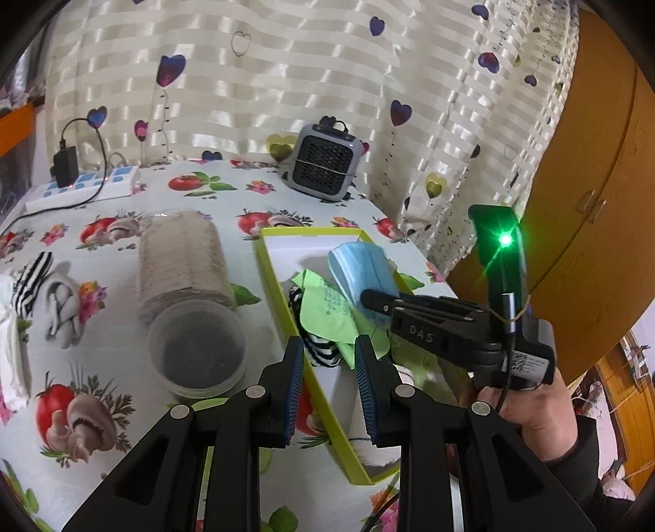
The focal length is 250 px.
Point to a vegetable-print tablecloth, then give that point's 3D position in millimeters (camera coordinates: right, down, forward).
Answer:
(213,192), at (-191, -143, 378)

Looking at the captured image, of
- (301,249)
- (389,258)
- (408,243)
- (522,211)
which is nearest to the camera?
(301,249)

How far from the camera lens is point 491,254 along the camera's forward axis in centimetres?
12.9

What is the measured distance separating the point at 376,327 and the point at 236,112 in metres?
0.47

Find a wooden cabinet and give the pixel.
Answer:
[586, 197]

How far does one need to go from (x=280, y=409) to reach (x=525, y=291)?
146 mm

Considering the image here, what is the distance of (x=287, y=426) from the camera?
6.9cm

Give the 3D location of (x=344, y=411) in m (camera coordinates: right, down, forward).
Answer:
(0.015, 0.114, 0.194)

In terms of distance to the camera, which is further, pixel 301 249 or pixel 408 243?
pixel 408 243

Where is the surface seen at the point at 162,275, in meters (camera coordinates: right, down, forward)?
(-0.123, -0.002, 0.161)

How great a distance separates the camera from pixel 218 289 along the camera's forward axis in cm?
17.9

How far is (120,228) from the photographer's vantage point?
0.829ft

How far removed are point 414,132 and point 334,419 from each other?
0.57 metres

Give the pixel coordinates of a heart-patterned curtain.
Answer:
(287, 61)

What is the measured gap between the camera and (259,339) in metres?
0.22

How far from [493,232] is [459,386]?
139 millimetres

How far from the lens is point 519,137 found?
0.53 m

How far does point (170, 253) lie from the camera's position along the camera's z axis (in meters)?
0.17

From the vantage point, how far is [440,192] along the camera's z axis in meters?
0.66

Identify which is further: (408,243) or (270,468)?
(408,243)

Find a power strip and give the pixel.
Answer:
[82,188]
